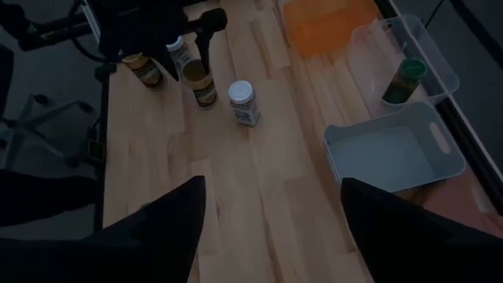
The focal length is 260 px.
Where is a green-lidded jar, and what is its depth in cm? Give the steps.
Location: (411, 74)
Edge pixels: (394, 104), (419, 58)
Span in the image = √((419 − 394)² + (104 − 58)²) = 52 px
True span ≈ 9.5 cm
Distance = focal length × true span / span in the image = 260 × 9.5 / 52 = 47.5 cm
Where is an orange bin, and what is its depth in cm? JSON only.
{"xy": [322, 20], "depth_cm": 64.8}
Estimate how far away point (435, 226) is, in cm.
6.5
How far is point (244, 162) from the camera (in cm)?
53.4
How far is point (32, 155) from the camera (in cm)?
169.6
